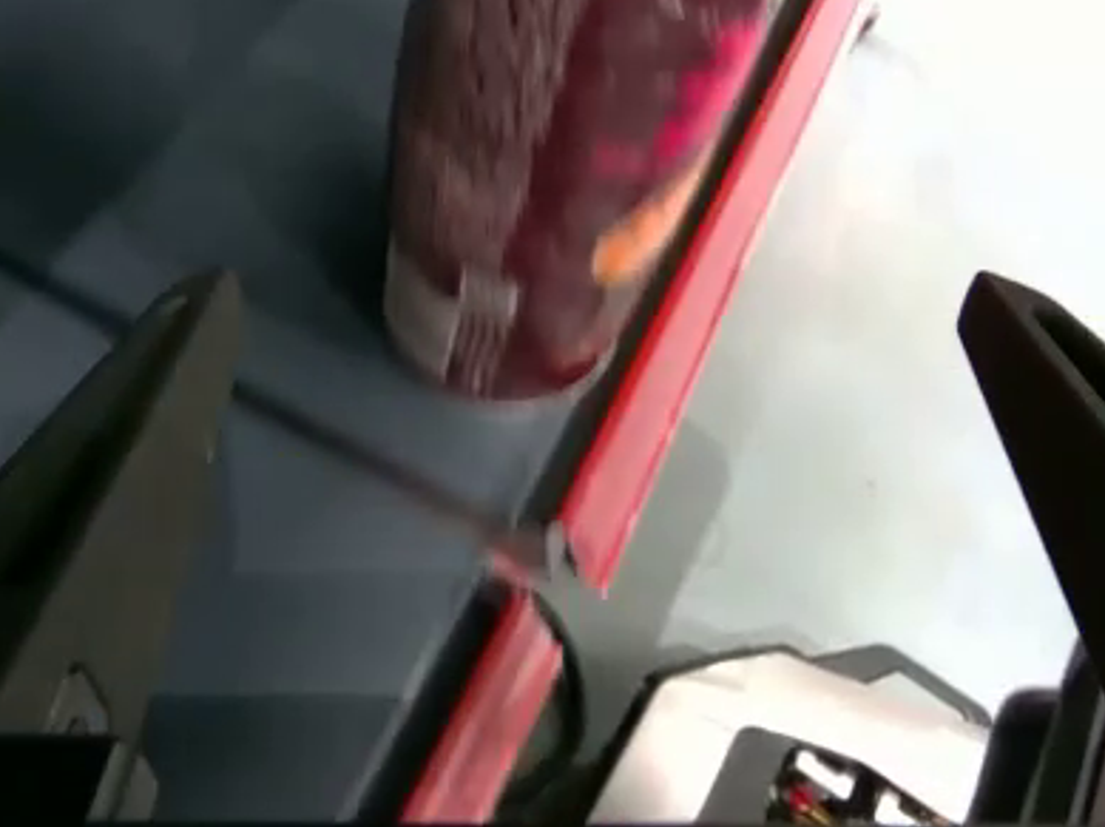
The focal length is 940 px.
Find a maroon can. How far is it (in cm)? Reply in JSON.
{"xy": [586, 12], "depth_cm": 13.1}
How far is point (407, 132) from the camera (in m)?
0.17
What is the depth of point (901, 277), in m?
1.47
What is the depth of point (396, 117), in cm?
17.8
